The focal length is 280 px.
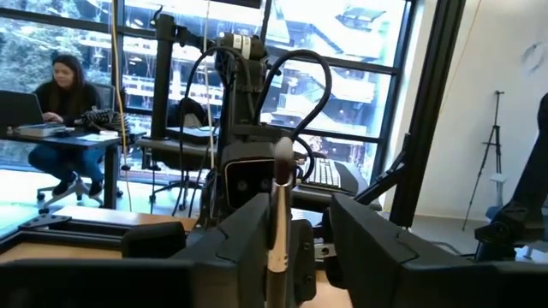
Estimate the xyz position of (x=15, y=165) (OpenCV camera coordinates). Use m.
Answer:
(-2.813, 0.092, 2.964)

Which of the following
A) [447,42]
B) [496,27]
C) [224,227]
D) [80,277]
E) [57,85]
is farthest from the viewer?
[496,27]

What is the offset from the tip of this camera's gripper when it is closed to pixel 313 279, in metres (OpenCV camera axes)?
(0.017, 0.069, 0.090)

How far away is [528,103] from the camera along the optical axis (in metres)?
2.998

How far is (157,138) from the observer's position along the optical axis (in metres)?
0.919

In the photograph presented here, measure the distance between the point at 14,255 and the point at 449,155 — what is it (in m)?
3.590

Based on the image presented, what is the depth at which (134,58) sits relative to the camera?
2929mm

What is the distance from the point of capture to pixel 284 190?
0.315ft

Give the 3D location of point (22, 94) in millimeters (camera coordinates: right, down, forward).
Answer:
(-1604, -395, 1736)

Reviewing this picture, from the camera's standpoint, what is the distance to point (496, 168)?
313.9 centimetres

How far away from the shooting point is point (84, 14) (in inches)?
110.31

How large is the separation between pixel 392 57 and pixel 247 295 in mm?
3567

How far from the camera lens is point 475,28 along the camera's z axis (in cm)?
285.3

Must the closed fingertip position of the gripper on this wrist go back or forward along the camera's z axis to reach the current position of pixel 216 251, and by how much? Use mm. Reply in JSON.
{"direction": "back", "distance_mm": 48}

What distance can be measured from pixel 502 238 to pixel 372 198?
0.291m

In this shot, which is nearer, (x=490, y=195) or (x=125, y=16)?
(x=125, y=16)

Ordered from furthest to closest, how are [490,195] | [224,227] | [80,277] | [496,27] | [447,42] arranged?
[490,195] > [496,27] > [447,42] > [224,227] > [80,277]

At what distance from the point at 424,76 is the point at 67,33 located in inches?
139.30

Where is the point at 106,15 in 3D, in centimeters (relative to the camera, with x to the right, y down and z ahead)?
(-174.6, -145.0, 281.9)

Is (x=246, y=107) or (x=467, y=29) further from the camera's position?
(x=467, y=29)

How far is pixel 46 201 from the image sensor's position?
8.177 ft

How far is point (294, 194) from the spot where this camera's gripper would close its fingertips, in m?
0.710

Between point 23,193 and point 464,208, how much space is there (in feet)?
15.302

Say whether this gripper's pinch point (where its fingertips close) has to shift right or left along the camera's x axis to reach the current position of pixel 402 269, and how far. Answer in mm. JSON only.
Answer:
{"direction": "right", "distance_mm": 19}

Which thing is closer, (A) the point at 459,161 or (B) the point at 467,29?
(B) the point at 467,29

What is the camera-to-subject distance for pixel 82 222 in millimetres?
586

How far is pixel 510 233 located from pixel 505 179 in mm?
3386
